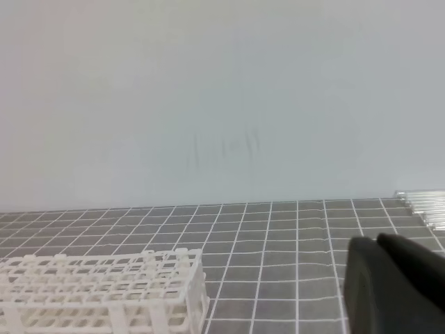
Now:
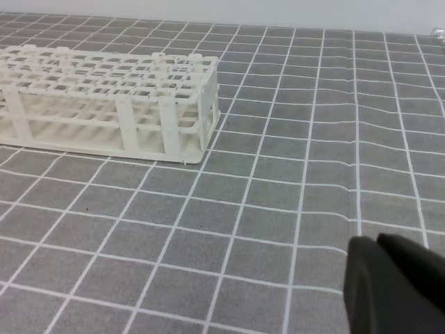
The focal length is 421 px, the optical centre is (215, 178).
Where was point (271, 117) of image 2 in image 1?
[258, 298]
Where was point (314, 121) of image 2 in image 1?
[299, 299]
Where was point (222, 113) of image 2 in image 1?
[211, 299]
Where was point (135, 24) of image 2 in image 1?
[127, 213]
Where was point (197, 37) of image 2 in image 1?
[184, 220]
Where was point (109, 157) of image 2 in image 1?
out of view
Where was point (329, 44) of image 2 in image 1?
[304, 215]
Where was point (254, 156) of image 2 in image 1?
out of view
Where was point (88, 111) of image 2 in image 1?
[83, 317]
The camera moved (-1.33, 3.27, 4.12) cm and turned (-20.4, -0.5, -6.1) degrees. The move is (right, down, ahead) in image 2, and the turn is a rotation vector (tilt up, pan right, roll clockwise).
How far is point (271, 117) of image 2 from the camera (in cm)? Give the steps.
Match in image 1: (258, 298)
Lens distortion: small
Without the rotation = (258, 298) rotated by (20.4, 0.5, 6.1) degrees = (255, 149)
Shift in y = 149 - 117 = 32 px
Pixels from centre = 149 - 178 = -29 px
Depth = (focal length * move down - pixels from centre * move ahead) / shift = (421 * 3.27 - (-29) * 4.12) / 32 = (1376.67 - (-119.48)) / 32 = 1496.15 / 32 = 46.8 cm
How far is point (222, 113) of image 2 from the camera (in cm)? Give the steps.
Match in image 1: (211, 299)
Lens distortion: small
Without the rotation = (211, 299) rotated by (20.4, 0.5, 6.1) degrees = (210, 145)
Shift in y = 145 - 113 = 32 px
Pixels from centre = 145 - 178 = -33 px
Depth = (focal length * move down - pixels from centre * move ahead) / shift = (421 * 3.27 - (-33) * 4.12) / 32 = (1376.67 - (-135.96)) / 32 = 1512.63 / 32 = 47.3 cm
